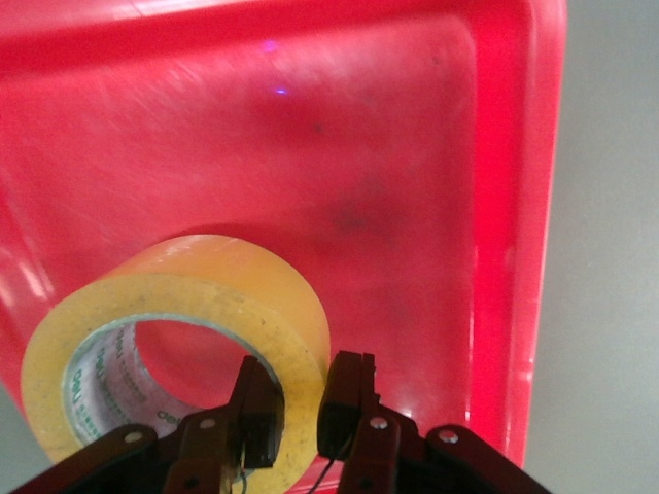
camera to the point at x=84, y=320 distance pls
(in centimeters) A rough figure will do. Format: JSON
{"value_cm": 13}
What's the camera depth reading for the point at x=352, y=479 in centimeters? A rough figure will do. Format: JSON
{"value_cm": 8}
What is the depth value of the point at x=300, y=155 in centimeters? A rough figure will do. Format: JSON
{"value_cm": 19}
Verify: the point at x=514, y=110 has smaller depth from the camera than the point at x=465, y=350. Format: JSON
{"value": true}
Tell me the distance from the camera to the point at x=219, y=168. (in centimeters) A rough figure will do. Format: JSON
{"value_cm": 19}
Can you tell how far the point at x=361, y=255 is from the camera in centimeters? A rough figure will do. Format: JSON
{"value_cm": 21}
